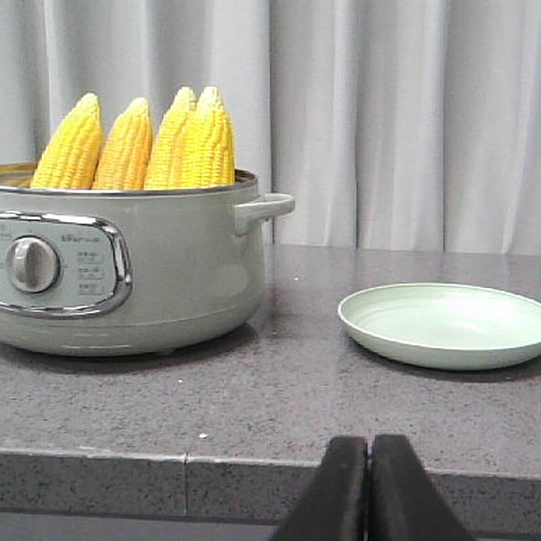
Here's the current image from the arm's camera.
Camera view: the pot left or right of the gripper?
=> Left
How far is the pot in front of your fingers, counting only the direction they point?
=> 37.4 centimetres
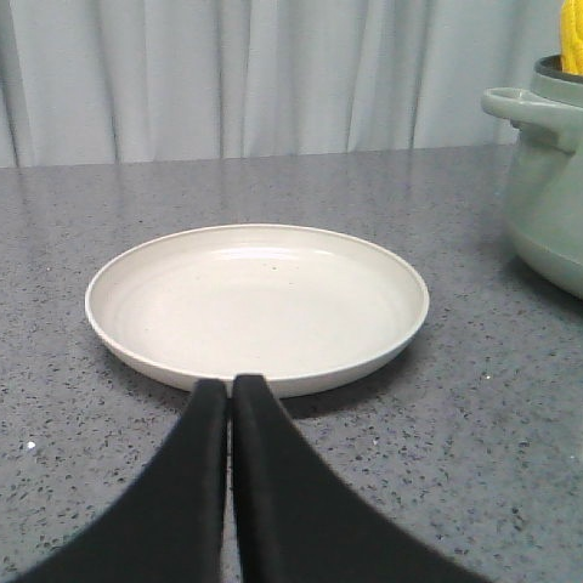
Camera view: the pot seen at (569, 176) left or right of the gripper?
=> Right
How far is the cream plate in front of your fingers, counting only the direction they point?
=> 23.4 centimetres
